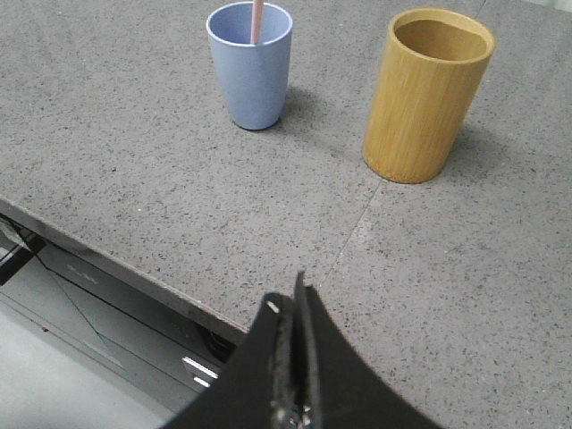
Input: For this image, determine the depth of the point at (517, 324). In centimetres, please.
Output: 32.9 centimetres
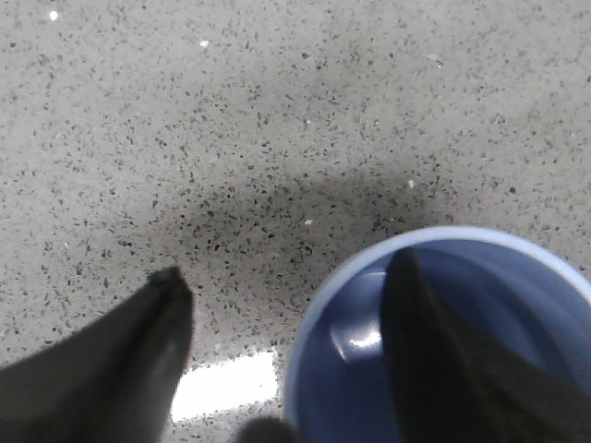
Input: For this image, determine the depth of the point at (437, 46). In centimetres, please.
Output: 21.9 centimetres
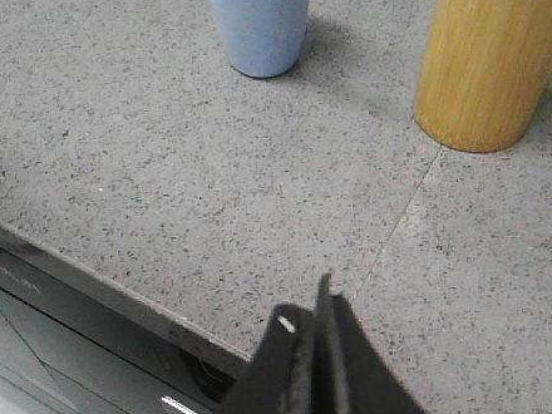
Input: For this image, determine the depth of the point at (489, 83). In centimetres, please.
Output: 36.4 centimetres
